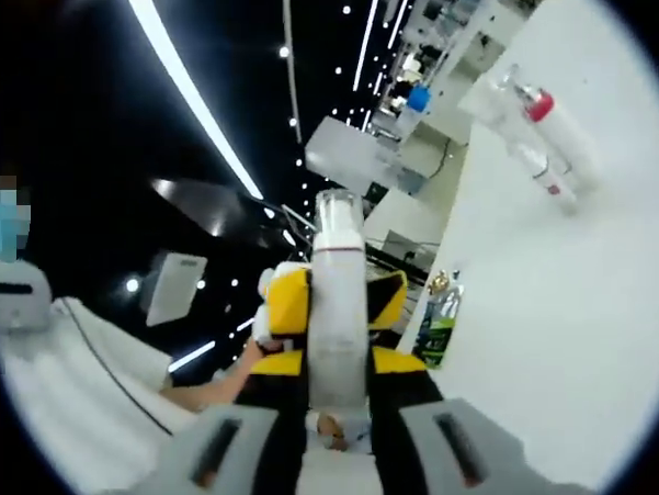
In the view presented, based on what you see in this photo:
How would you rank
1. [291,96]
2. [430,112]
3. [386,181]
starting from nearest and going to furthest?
[430,112] < [291,96] < [386,181]

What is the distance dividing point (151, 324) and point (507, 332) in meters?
3.128

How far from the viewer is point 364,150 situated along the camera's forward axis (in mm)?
4477

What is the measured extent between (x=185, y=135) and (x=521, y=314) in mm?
2786

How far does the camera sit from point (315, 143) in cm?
461.2

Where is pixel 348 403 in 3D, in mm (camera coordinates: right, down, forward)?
(8, 72, 88)

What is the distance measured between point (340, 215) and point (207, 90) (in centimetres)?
272.1

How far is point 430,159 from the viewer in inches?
132.01

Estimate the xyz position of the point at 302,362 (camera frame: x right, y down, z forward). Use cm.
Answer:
(-1.3, 5.3, 9.6)

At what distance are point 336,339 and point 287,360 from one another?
25 millimetres

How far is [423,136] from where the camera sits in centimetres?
333.6

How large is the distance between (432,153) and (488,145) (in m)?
3.426

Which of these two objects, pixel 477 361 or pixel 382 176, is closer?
pixel 477 361

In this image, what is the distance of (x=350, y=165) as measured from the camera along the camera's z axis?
448.6 centimetres

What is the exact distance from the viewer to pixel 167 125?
1.603 metres

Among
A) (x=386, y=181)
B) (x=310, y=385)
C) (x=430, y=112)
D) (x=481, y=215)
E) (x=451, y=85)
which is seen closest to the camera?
(x=310, y=385)

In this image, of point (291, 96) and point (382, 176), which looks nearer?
point (291, 96)

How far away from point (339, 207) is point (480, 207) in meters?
0.434

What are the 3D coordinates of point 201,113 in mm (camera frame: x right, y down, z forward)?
(-1167, -1202, 1576)

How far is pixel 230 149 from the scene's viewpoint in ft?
7.719

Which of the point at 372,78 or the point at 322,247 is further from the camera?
the point at 372,78

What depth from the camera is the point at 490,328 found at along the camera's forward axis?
0.246 m

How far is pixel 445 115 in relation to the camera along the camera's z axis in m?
2.250
